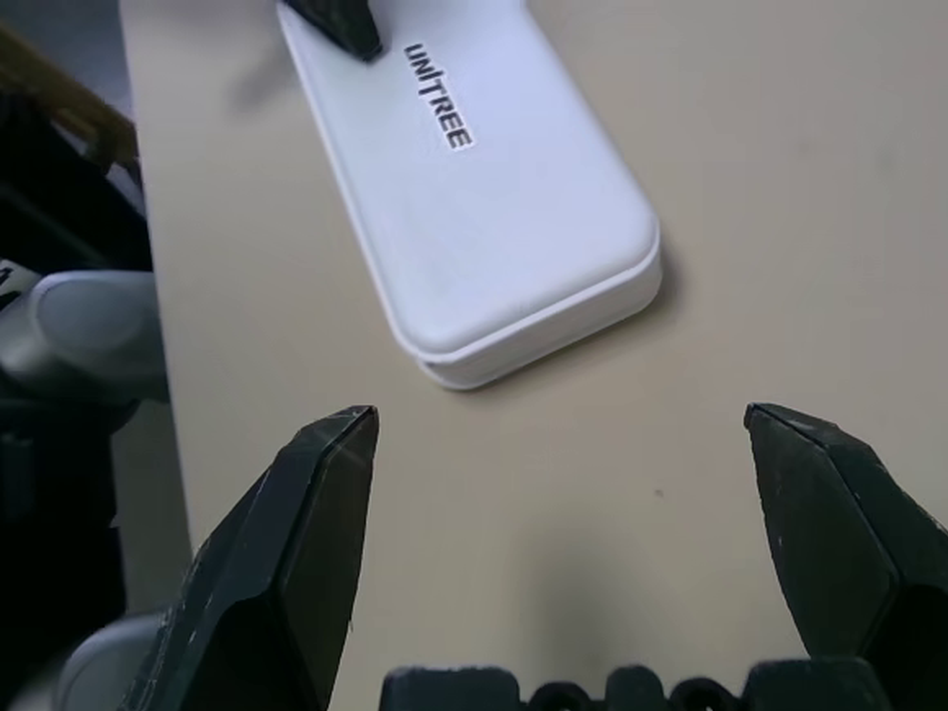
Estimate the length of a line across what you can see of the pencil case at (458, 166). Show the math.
Actual size: about 8.7 cm
Edge pixels: (346, 208), (594, 116)
Apparent size = sqrt((594 - 346)^2 + (208 - 116)^2) = 265 px
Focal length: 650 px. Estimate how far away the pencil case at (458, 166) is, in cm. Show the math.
Depth = focal length * actual size / apparent size = 650 * 8.7 / 265 = 21.3 cm
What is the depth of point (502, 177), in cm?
20.5
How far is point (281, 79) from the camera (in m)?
0.278
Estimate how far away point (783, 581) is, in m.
0.104
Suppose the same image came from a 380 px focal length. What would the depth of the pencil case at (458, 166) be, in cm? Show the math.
Depth = focal length * actual size / apparent size = 380 * 8.7 / 265 = 12.5 cm
